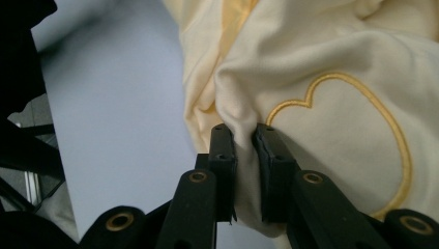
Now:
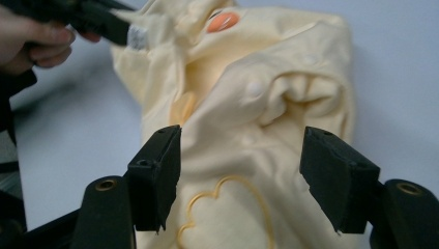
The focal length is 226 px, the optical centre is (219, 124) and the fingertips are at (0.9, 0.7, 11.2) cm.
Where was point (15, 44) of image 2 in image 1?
out of view
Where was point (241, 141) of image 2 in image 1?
[337, 32]
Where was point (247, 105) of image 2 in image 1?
out of view
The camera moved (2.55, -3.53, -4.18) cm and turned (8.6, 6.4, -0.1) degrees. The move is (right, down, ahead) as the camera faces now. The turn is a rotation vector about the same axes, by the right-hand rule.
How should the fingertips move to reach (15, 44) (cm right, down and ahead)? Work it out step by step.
Match in image 1: out of view, so can't triangulate
Depth ≈ 21.1 cm
Right of the camera ≈ -19.2 cm
Down from the camera ≈ -7.6 cm
From the fingertips = (right, down, depth) − fingertips = (-19.2, -7.6, 21.1) − (0.9, 0.7, 11.2) = (-20.1, -8.3, 9.9) cm
Between the fingers? no
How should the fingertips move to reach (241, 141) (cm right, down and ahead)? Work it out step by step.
Match in image 1: (337, 32)
Lens distortion: small
Corrected for the turn = (337, 32) rotated by (-8.6, -6.4, 0.1) degrees = (302, 73)
Parallax in y = 73 − 141 = -68 px
Pixels from centre = 73 − 124 = -51 px
Depth = (focal length × move down − pixels from centre × move ahead) / parallax = (226 × (-3.53) − (-51) × (-4.18)) / (-68) = (-797.78 − 213.18) / (-68) = -1010.96 / (-68) = 14.9 cm
Right of the camera = (x − centre x) × depth / focal length = (241 − 219) × 14.9 / 226 = 1.5 cm
Down from the camera = (y − centre y) × depth / focal length = (141 − 124) × 14.9 / 226 = 1.1 cm
From the fingertips = (right, down, depth) − fingertips = (1.5, 1.1, 14.9) − (0.9, 0.7, 11.2) = (0.6, 0.4, 3.7) cm
Between the fingers? no
